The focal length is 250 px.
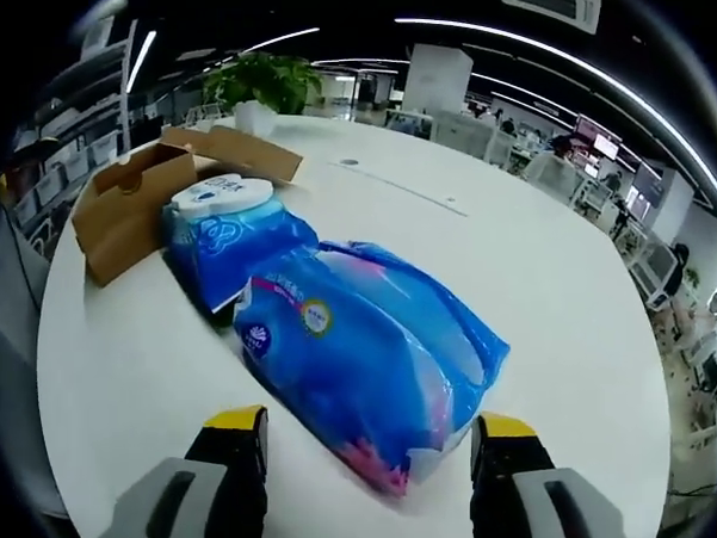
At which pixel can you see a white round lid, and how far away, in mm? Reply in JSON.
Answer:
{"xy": [224, 197], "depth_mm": 155}

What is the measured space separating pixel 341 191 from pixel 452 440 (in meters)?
0.334

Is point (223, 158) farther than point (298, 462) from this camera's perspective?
Yes

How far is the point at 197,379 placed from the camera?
0.124 metres

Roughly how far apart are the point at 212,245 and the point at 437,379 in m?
0.142

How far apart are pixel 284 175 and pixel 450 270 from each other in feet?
0.815

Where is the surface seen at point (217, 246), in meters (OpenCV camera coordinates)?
(-0.086, -0.016, 0.137)

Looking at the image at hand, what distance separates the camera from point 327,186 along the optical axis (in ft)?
1.190

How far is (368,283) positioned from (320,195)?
10.05 inches

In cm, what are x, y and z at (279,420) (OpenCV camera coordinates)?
(-4.4, 8.1, 11.5)

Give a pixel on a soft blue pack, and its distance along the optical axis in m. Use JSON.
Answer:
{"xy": [358, 347], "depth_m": 0.098}

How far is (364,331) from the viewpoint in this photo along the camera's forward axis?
0.100 m

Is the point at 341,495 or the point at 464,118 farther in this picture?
the point at 464,118

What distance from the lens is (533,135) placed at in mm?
4439

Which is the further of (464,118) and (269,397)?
(464,118)

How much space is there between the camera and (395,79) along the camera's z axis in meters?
4.680

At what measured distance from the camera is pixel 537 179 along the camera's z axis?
5.639 ft

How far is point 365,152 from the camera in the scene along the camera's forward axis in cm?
56.5

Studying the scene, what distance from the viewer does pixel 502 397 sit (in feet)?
0.438

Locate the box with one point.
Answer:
[131,199]
